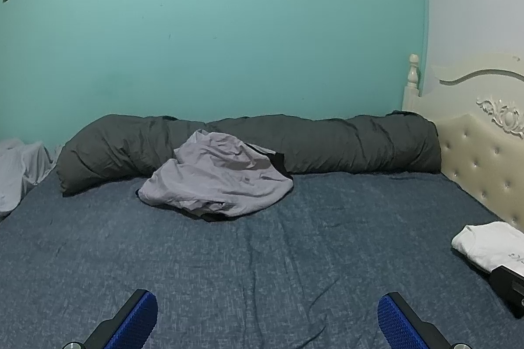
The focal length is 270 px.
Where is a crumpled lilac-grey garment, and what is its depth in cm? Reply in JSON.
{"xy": [218, 176], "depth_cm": 87.3}
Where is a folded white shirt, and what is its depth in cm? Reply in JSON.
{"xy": [494, 248], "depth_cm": 56.3}
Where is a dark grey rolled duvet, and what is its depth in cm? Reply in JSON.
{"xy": [354, 146], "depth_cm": 112.4}
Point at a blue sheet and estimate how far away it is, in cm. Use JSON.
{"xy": [266, 255], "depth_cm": 68.4}
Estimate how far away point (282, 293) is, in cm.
57.8
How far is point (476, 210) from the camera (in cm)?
88.4
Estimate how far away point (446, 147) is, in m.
1.009
